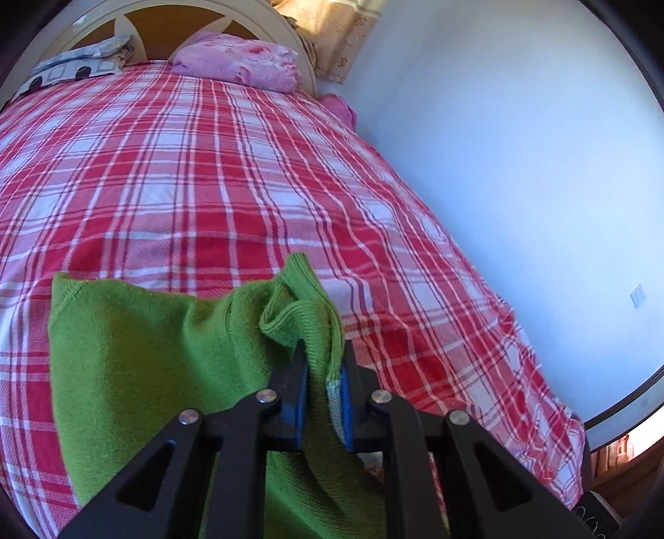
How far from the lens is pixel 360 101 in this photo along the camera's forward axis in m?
1.440

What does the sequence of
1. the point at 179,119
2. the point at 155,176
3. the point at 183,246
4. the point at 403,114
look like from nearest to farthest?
the point at 183,246 → the point at 155,176 → the point at 179,119 → the point at 403,114

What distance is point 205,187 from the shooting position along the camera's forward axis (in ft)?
0.881

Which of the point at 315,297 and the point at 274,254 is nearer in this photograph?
the point at 315,297

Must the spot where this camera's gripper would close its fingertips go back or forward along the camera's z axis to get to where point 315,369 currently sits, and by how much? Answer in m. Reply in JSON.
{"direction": "back", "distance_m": 0.034}

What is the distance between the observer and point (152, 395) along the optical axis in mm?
114

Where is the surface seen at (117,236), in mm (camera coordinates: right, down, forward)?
(-188, -41, 171)

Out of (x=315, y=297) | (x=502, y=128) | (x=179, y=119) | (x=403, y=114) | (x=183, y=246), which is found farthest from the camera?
(x=403, y=114)

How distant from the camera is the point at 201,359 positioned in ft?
0.451

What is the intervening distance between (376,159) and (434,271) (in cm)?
44.2

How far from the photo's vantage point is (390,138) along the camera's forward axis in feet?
5.214

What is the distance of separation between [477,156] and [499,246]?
51.6cm

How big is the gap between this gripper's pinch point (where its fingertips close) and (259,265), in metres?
0.130

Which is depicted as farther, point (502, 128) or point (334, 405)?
point (502, 128)

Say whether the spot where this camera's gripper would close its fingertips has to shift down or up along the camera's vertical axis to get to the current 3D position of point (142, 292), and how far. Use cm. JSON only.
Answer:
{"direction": "up", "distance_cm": 2.7}

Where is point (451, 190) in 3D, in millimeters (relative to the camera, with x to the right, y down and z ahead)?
(739, -536, 1273)

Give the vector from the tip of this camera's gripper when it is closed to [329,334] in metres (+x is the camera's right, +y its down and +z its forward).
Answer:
(0.002, -0.013, -0.026)

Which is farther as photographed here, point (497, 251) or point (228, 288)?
point (497, 251)

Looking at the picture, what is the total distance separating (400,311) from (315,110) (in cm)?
86.4

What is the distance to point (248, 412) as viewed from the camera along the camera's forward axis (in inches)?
2.62

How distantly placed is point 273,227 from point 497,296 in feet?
1.673

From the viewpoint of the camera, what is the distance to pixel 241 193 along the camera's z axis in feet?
0.943

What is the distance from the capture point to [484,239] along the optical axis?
44.64 inches

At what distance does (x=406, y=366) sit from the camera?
23.6cm

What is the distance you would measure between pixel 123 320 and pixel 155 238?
0.094m

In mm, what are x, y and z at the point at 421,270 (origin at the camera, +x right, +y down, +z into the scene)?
(146, -18, 363)

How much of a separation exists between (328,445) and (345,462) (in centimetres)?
1.1
